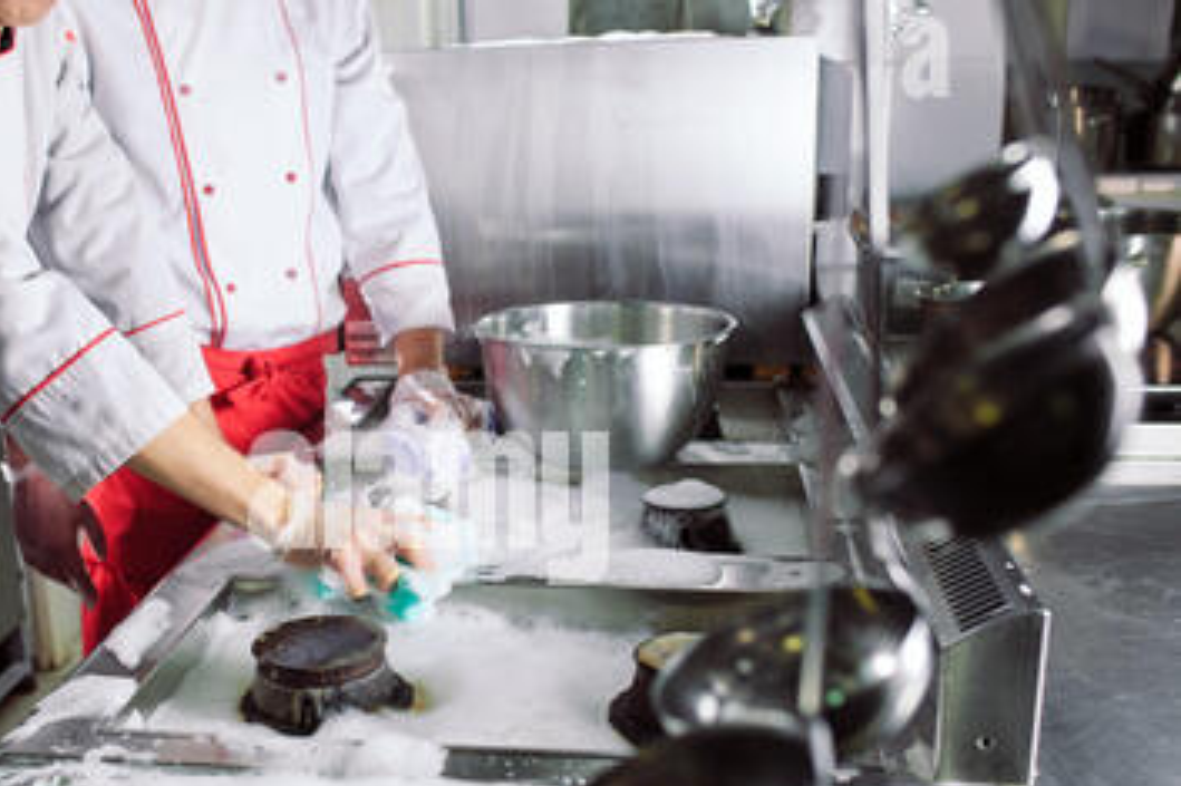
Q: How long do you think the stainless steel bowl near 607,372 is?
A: 0.32 m.
